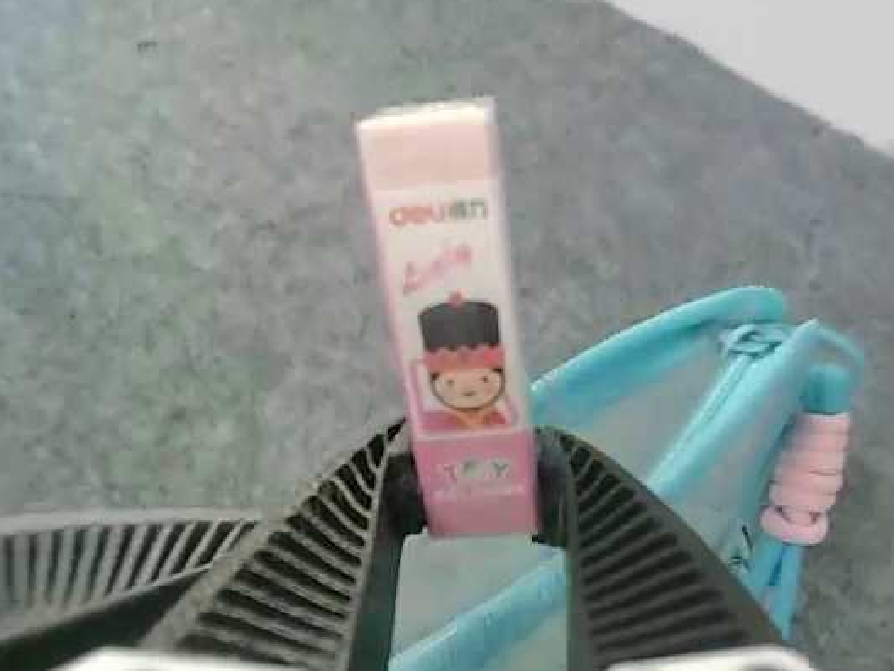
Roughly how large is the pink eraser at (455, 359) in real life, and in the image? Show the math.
True span ≈ 6.5 cm
Endpoints: (423, 106), (478, 534)
Span in pixels = √((478 - 423)² + (534 - 106)²) = 432 px
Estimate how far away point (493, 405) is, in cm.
11.4
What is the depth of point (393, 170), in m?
0.103
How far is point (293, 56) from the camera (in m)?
0.402
